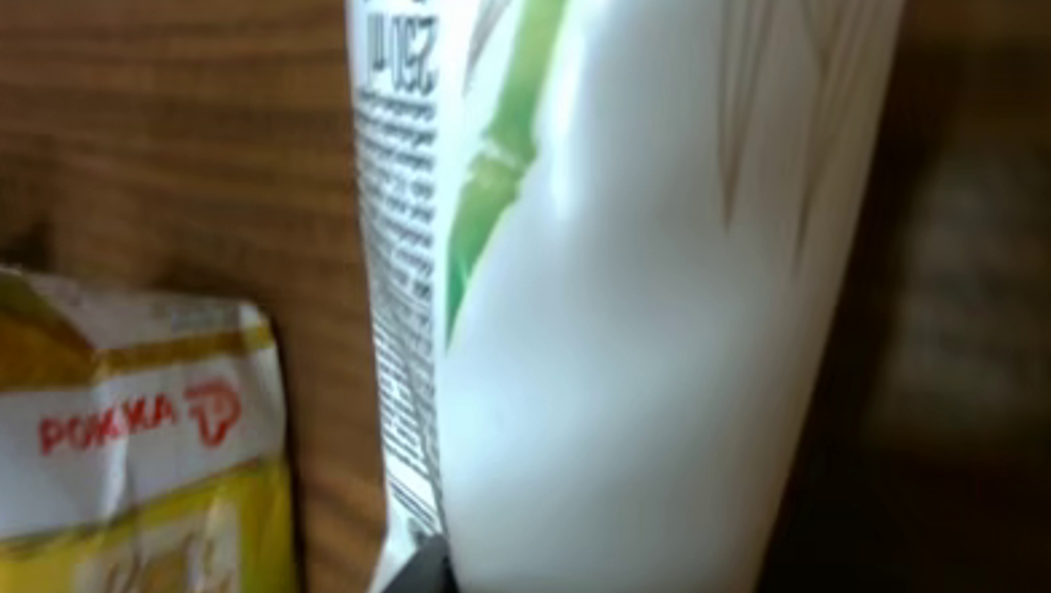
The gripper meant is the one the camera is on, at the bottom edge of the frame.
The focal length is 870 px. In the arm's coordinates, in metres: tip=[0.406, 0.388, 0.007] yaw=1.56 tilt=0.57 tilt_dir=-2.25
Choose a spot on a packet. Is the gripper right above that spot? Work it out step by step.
Packet: pixel (25, 487)
Going straight down, the gripper lands at: (590, 589)
Offset right in the picture ≈ -0.063 m
Offset up in the picture ≈ 0.008 m
Picture right, in the arm's axes = (cos(yaw), sin(yaw)) = (cos(1.56), sin(1.56)) = (0.011, 1.000)
Picture up, in the arm's axes = (-sin(yaw), cos(yaw)) = (-1.000, 0.011)
Move = offset right × picture right + offset up × picture up = -0.063 × (0.011, 1.000) + 0.008 × (-1.000, 0.011) = (-0.009, -0.063) m
Goal = tip + move = (0.406, 0.388) + (-0.009, -0.063) = (0.397, 0.325) m
Length of the move = √((-0.009)² + (-0.063)²) = 0.064 m
Lined up (within 0.02 m)? 0.064 ≥ 0.02, so no
